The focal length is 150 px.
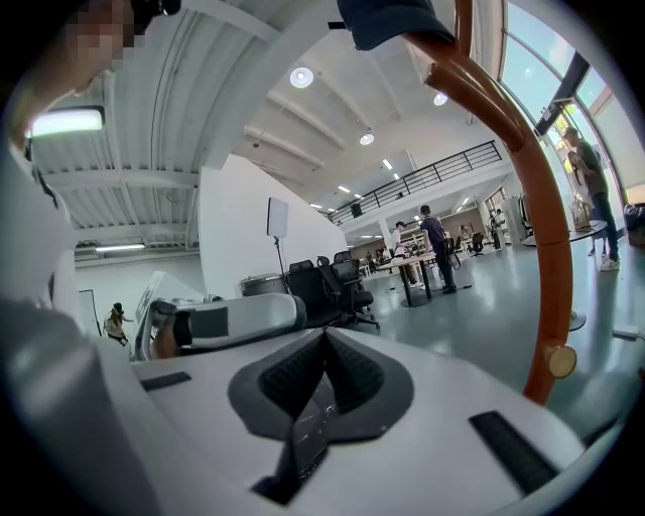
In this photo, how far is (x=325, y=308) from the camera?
186.8cm

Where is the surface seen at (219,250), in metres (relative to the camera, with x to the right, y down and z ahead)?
(-1.113, -0.030, 1.440)

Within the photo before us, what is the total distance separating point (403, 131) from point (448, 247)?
551.7cm

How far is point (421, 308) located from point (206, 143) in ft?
12.13

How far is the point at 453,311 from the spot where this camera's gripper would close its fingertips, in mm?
2410

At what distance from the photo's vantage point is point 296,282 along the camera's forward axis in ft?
6.80

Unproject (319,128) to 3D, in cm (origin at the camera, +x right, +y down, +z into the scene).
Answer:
(-12.1, -471.6, 478.4)

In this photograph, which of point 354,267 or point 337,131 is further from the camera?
point 337,131

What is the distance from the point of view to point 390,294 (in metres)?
3.29

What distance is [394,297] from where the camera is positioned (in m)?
3.02

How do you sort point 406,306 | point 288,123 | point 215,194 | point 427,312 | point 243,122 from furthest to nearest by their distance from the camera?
point 288,123
point 406,306
point 427,312
point 215,194
point 243,122

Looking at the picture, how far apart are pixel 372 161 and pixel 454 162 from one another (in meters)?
3.30

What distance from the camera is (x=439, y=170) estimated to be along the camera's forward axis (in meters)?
4.40

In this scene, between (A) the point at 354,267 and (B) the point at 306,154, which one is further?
(B) the point at 306,154

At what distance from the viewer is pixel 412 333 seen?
1519 millimetres

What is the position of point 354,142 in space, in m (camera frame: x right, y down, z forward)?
(1.321, -4.714, 5.559)

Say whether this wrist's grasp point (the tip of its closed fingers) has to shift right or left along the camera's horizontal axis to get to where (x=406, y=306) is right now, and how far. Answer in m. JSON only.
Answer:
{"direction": "right", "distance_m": 1.444}

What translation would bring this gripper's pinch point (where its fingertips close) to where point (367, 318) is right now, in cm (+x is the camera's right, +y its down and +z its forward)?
(68.5, 95.8, 206.8)

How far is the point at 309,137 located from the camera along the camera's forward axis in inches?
207.08

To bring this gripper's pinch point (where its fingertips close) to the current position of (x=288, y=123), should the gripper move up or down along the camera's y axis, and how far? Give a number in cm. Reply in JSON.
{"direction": "up", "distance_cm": 471.8}

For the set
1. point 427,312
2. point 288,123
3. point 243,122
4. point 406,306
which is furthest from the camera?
point 288,123

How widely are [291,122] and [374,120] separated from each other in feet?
10.21

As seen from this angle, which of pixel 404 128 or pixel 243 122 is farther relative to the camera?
pixel 404 128

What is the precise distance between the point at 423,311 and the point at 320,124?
257.57 inches

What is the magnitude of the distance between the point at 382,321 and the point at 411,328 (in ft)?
1.64

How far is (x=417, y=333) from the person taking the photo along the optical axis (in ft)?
4.85

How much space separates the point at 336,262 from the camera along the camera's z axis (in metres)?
2.54
